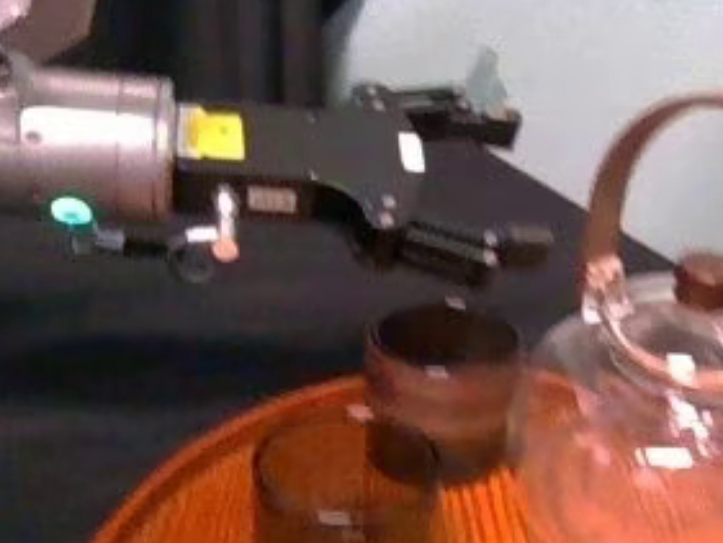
Operator: Point (513, 57) — depth? Write numbers in words.
Robot: thirty-four inches
Operator: Point (3, 292) — depth? Write numbers in words.
Robot: twenty-four inches
Operator: Point (204, 467) — depth? Write numbers in words.
Robot: seventeen inches
Operator: Point (3, 153) — depth? Write numbers in words.
Robot: fifteen inches
Operator: Point (394, 238) — depth? Write numbers in words.
Robot: sixteen inches
Operator: Point (466, 191) — depth? Write numbers in words.
Robot: thirty-two inches
